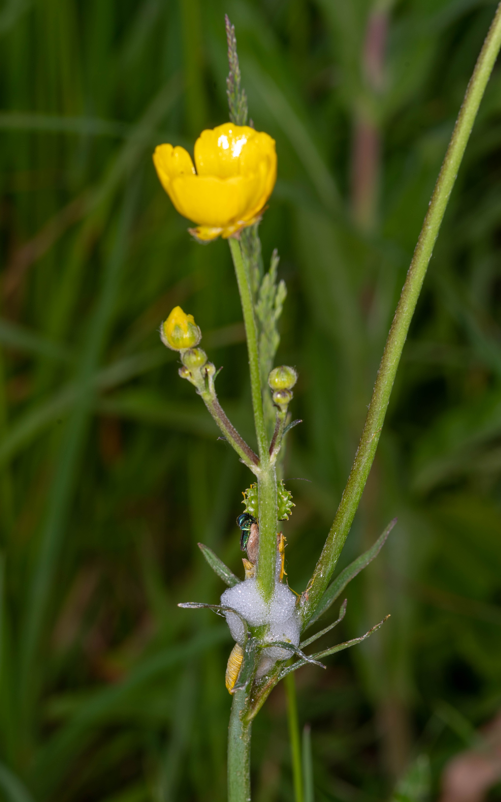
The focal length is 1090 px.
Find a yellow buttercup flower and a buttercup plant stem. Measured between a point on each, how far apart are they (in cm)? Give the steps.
Yellow buttercup flower: pixel (220, 179), depth ≈ 19.6 cm
Buttercup plant stem: pixel (260, 433), depth ≈ 17.5 cm
Gap in the image plane ≈ 4.6 cm
Depth gap = 19.6 - 17.5 = 2.1 cm
Total distance = sqrt(gap in the image plane^2 + depth gap^2) = sqrt(4.6^2 + 2.1^2) = 5.1 cm
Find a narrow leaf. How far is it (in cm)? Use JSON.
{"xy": [330, 650], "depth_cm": 18.0}
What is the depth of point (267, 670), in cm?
18.8
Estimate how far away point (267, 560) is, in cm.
17.8
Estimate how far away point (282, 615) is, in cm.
18.6
